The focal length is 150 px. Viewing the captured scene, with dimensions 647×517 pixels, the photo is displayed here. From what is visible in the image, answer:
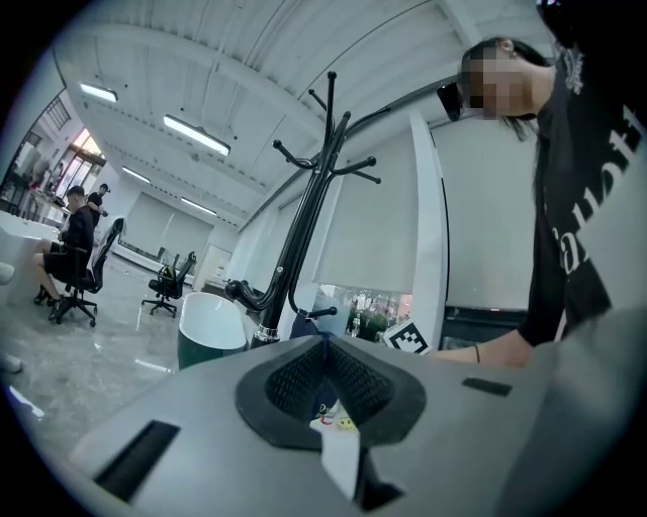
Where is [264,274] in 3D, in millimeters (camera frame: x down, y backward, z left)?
(242, -2229, 926)

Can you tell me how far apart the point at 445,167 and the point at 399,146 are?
1.626ft

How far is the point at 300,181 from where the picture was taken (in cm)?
223.8

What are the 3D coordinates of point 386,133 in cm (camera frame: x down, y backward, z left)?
(-124.3, -120.7, -61.2)

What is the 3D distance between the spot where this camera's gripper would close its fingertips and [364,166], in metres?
0.337

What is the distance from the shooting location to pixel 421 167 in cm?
65.0

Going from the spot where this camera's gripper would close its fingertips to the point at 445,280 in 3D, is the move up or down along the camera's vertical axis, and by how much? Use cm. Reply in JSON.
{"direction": "down", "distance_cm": 4.0}

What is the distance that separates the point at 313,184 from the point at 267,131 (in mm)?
2260

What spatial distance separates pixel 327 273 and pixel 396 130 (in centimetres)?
150.3

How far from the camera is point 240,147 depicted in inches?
80.28

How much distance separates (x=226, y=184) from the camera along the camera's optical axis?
10.122 feet

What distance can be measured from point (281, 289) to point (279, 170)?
280.5 centimetres

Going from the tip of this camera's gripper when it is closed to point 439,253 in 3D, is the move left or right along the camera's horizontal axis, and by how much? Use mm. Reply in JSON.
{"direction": "right", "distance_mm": 402}

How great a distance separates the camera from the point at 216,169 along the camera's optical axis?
2.381m

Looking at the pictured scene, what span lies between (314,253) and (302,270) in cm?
17.2

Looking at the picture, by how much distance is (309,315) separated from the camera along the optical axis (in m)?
0.317

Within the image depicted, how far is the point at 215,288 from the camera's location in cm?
225.5

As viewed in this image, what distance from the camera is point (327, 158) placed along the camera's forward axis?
13.47 inches

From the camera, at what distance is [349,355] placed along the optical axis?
8.2cm

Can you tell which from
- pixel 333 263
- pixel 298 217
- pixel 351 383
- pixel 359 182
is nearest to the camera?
pixel 351 383

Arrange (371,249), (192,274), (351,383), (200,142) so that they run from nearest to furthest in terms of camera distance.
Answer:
(351,383) → (371,249) → (200,142) → (192,274)

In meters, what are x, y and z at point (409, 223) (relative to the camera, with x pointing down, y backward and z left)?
(-0.195, -0.781, -0.475)

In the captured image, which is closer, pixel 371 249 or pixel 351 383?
pixel 351 383

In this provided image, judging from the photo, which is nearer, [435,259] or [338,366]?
[338,366]

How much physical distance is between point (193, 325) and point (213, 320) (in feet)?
0.894

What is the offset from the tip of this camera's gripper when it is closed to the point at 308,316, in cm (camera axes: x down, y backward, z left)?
(7.1, -20.3, 4.3)
